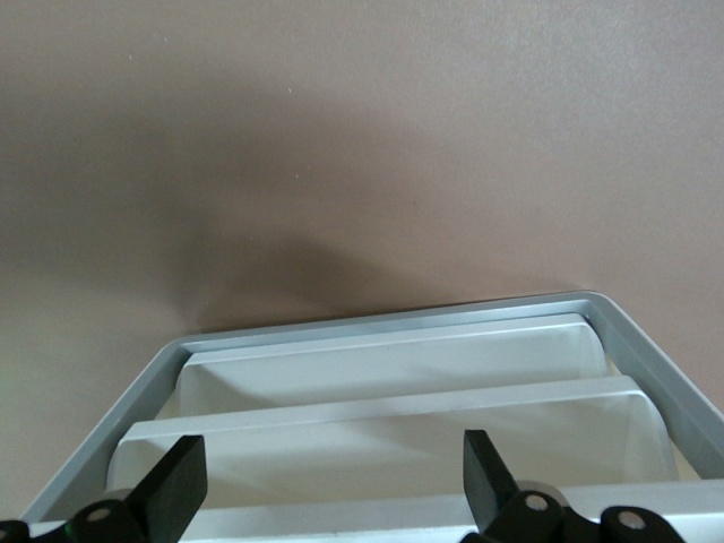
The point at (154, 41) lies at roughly 23 cm from the camera.
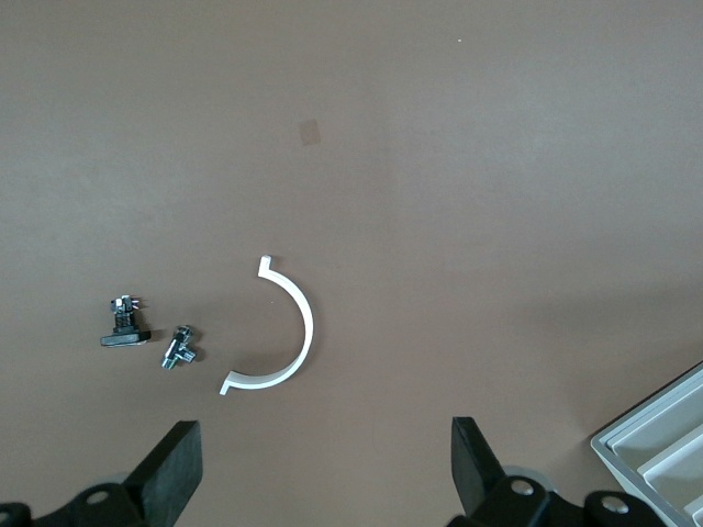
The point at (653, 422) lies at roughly 56 cm from the camera.
